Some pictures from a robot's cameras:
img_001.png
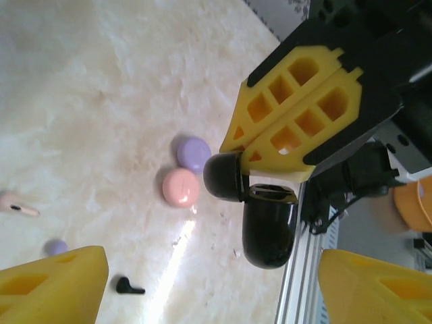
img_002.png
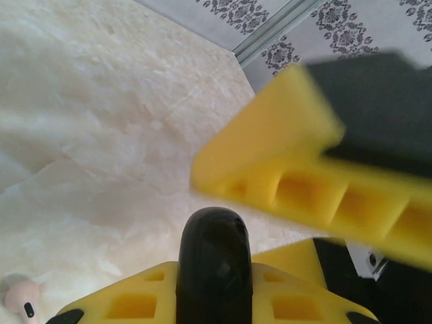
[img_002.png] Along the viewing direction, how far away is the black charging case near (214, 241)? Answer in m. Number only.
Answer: 0.076
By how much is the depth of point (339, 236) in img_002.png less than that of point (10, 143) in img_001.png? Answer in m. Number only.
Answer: 0.179
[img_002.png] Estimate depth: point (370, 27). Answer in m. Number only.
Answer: 0.589
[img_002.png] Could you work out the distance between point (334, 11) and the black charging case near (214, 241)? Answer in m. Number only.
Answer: 0.688
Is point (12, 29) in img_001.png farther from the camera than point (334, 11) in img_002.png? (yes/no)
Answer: No.
